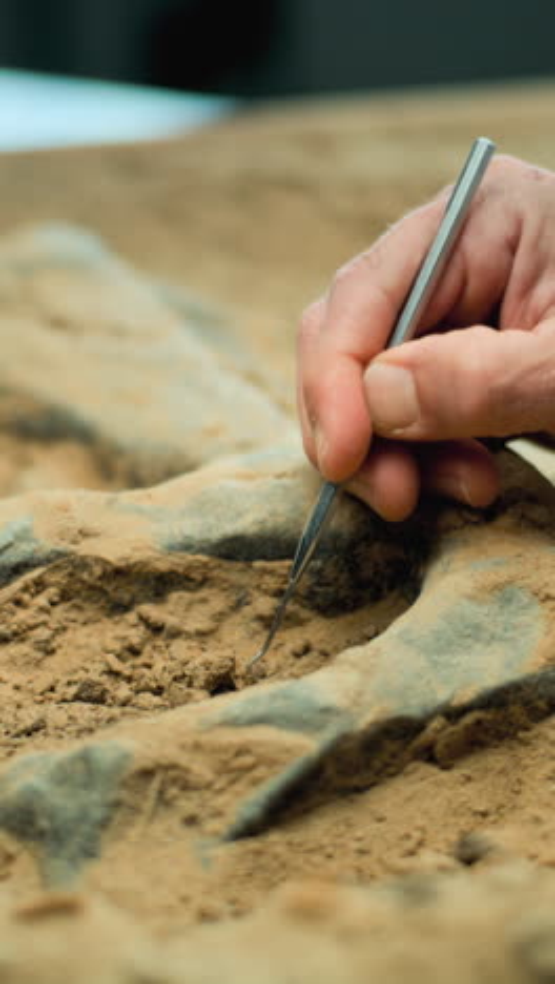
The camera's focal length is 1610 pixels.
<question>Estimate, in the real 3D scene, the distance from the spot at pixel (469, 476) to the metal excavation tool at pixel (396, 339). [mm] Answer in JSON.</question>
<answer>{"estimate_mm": 44}</answer>
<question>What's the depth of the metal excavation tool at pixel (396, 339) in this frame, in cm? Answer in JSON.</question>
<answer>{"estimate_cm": 40.9}</answer>
